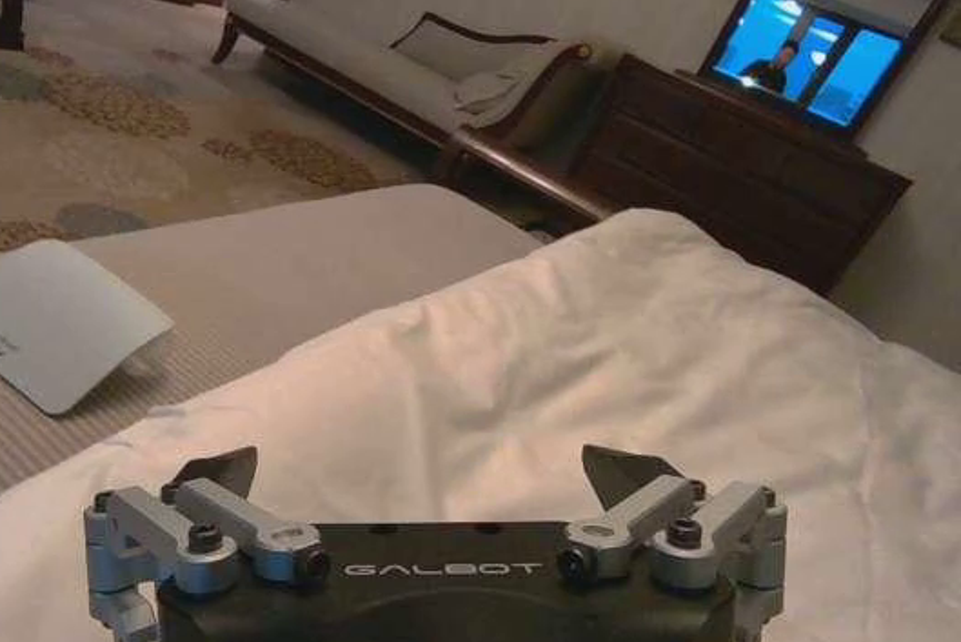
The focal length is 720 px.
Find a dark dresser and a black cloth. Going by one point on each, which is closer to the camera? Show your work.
Dark dresser: at (792, 197), depth ≈ 271.6 cm
Black cloth: at (769, 77), depth ≈ 304.8 cm
Depths: 271.6 < 304.8
Closer to the camera: dark dresser
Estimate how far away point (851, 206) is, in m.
2.63
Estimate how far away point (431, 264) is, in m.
1.31
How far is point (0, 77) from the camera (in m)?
2.42
